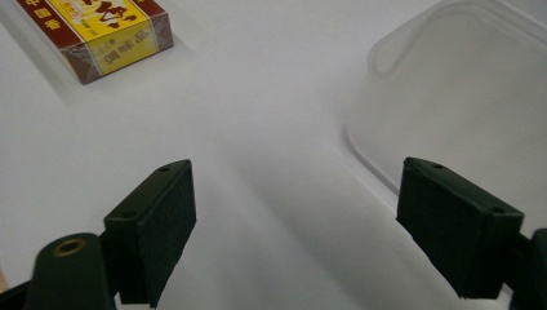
### What's the distance from my viewpoint to the box located at (97, 32)? Measure in centimetres.
Approx. 14.8 cm

### If I drew a straight line from the bin located at (450, 97) to the box located at (97, 32), how long would it be? Measure in centimetres.
Approx. 16.9 cm

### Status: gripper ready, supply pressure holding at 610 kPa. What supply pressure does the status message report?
The status message reports a supply pressure of 610 kPa.

### How much distance separates the camera from the bin located at (450, 97)? Measure in centimetres.
Approx. 9.2 cm

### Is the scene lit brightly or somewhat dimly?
The lighting is somewhat dim, giving the white surface a greyish look.

### How far from the camera would you say point (530, 111) is? Measure in centimetres.
Approx. 7.7 cm

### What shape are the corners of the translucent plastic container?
The container's corners are rounded.

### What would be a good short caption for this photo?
Open gripper between a carton and a plastic container

